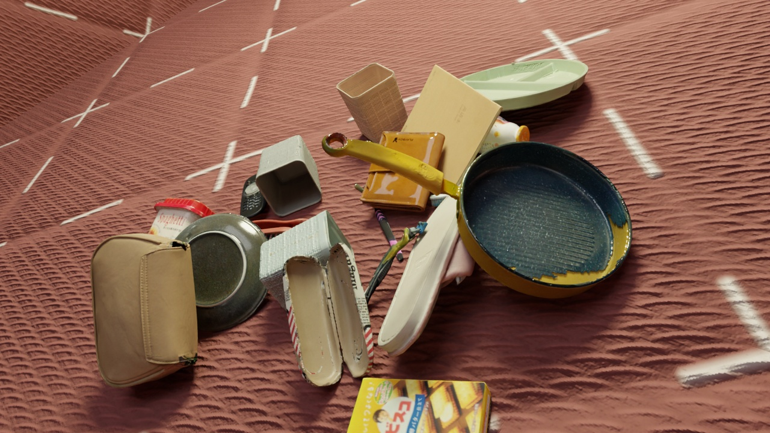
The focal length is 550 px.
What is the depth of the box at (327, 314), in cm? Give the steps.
Opposite edges: (301, 256), (335, 383)
True size across the line of sight ≈ 15.6 cm
Apparent size = √((335 - 301)² + (383 - 256)²) = 131 px
Distance = focal length · true size / apparent size = 550 · 15.6 / 131 = 65.5 cm
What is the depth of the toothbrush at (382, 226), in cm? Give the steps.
Opposite edges: (362, 186), (403, 259)
True size across the line of sight ≈ 12.7 cm
Apparent size = √((403 - 362)² + (259 - 186)²) = 84 px
Distance = focal length · true size / apparent size = 550 · 12.7 / 84 = 83.2 cm
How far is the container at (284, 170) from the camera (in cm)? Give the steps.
Opposite edges: (272, 144), (300, 210)
True size across the line of sight ≈ 12.4 cm
Apparent size = √((300 - 272)² + (210 - 144)²) = 72 px
Distance = focal length · true size / apparent size = 550 · 12.4 / 72 = 94.7 cm
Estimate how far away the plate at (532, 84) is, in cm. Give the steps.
Opposite edges: (469, 85), (587, 66)
True size across the line of sight ≈ 19.8 cm
Apparent size = √((587 - 469)² + (85 - 66)²) = 120 px
Distance = focal length · true size / apparent size = 550 · 19.8 / 120 = 90.8 cm
